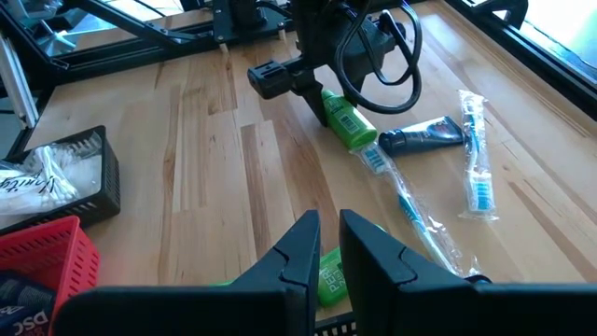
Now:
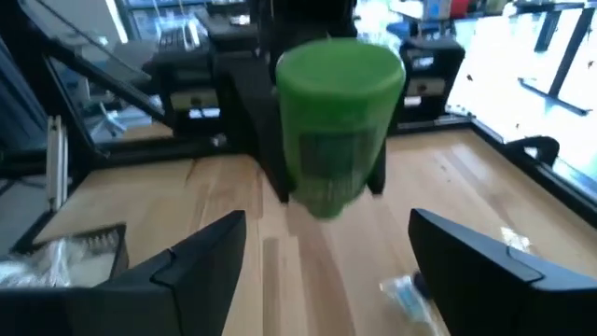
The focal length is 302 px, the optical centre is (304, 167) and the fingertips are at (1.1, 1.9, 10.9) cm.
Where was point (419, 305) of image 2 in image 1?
[382, 160]
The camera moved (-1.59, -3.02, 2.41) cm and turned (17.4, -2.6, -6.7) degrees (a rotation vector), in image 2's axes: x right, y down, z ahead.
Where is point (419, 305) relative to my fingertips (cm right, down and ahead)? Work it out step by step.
In image 1: (382, 160)
Lens distortion: small
With the camera's turn undone = (382, 160) rotated by (-17.4, 2.6, 6.7) degrees = (396, 265)
Shift in y = 265 - 305 = -40 px
Pixels from centre = 265 - 167 = 98 px
Depth = (focal length · move down - pixels from centre · move ahead) / shift = (302 · (-3.02) - 98 · 2.41) / (-40) = (-912.04 - 236.18) / (-40) = -1148.22 / (-40) = 28.7 cm
Right of the camera = (x - centre x) · depth / focal length = (419 - 304) · 28.7 / 302 = 10.9 cm
Down from the camera = (y - centre y) · depth / focal length = (305 - 167) · 28.7 / 302 = 13.1 cm
From the fingertips = (right, down, depth) - fingertips = (10.9, 13.1, 28.7) - (1.1, 1.9, 10.9) = (9.8, 11.2, 17.8) cm
Between the fingers? no
